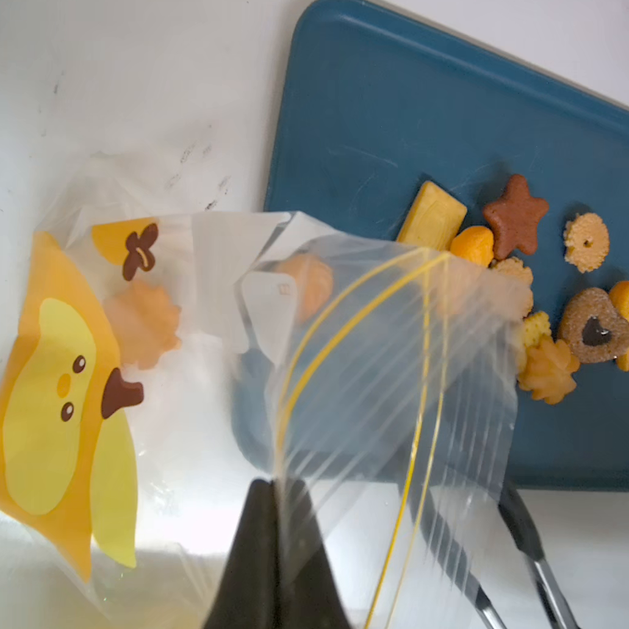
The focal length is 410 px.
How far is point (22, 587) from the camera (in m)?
0.208
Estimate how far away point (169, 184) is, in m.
0.226
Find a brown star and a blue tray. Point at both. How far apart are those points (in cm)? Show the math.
Brown star: pixel (514, 215), depth ≈ 26.6 cm
Blue tray: pixel (404, 106), depth ≈ 26.3 cm
Difference in the image plane ≈ 9.7 cm
Depth difference = 26.6 − 26.3 = 0.3 cm
Total distance = √(difference in the image plane² + depth difference²) = √(9.7² + 0.3²) = 9.7 cm
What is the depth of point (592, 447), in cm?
31.5
